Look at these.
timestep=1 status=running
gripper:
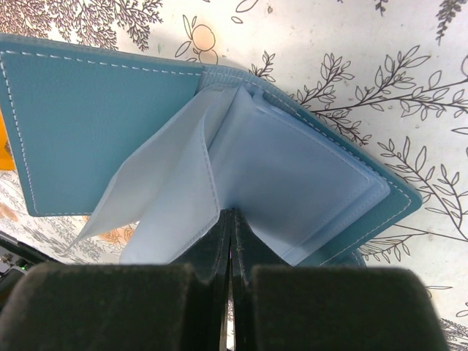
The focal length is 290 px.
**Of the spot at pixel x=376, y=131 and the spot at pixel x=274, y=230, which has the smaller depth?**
the spot at pixel x=376, y=131

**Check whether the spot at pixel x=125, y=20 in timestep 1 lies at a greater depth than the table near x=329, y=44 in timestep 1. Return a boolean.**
true

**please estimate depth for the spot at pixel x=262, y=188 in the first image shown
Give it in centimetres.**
12.8 cm

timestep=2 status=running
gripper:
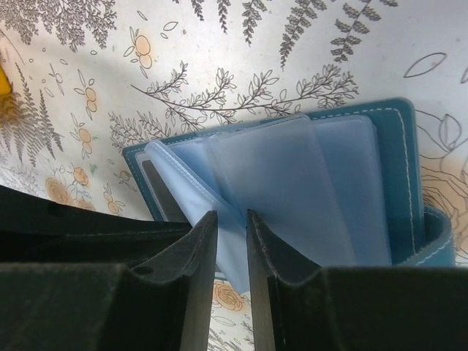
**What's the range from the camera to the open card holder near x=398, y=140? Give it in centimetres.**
10.8 cm

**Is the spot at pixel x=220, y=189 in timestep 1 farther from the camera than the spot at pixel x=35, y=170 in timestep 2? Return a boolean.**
false

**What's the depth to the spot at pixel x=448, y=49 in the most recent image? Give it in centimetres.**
9.1 cm

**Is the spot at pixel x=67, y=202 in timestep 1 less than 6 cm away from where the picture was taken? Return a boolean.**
false

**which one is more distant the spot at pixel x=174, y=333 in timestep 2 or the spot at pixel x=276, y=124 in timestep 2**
the spot at pixel x=276, y=124 in timestep 2

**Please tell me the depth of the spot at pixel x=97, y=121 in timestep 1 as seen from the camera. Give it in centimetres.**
10.4 cm

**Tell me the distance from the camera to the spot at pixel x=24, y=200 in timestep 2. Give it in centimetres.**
11.9 cm

